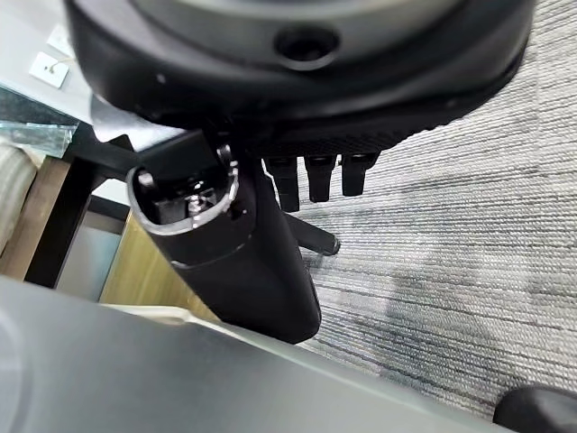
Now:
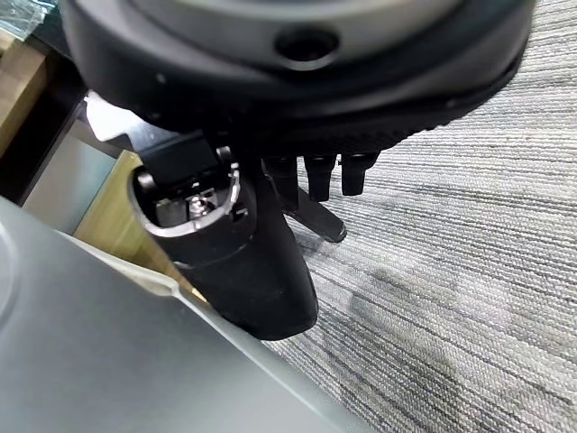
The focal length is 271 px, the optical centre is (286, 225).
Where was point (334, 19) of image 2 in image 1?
on the gripper
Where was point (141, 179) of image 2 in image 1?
on the gripper
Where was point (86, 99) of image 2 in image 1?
[95, 189]
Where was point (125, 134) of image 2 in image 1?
on the gripper
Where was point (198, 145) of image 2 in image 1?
on the gripper
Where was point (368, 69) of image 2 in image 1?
on the gripper
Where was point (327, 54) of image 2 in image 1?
on the gripper
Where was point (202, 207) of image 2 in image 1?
moved
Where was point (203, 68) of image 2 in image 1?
on the gripper
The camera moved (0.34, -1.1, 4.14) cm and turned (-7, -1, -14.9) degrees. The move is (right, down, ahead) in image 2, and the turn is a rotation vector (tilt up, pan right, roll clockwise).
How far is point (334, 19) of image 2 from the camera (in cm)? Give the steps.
Match in image 1: it moves with the camera, so can't triangulate
Estimated depth ≈ 4.3 cm
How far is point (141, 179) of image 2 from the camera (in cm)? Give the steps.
Match in image 1: it moves with the camera, so can't triangulate
Estimated depth ≈ 7.3 cm
